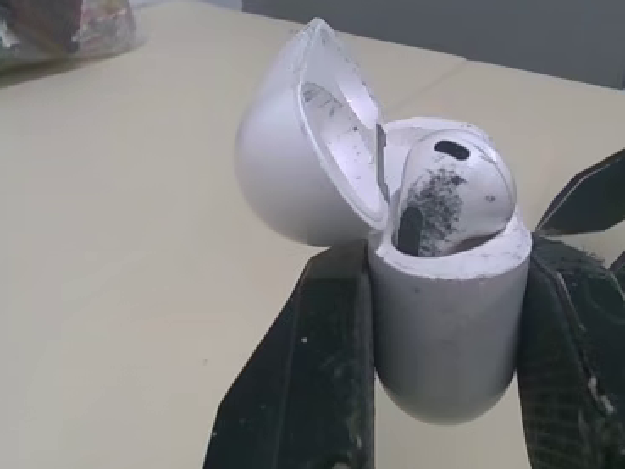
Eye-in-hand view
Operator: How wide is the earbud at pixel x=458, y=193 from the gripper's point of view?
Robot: 1.4 cm
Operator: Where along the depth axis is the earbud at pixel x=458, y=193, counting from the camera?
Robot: 8.0 cm
